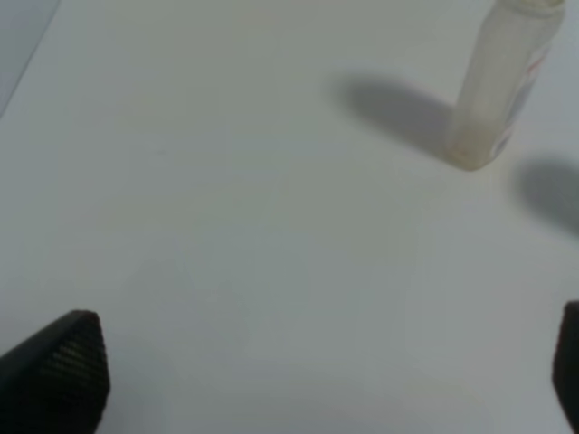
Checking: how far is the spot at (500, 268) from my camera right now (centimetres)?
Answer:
40.7 cm
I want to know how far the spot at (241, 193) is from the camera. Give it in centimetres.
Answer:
44.3 cm
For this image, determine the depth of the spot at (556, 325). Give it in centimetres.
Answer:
38.2 cm
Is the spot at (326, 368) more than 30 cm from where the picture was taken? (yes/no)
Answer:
yes
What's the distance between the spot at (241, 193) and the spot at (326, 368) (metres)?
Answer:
0.158 m
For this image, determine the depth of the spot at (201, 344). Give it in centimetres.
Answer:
36.9 cm
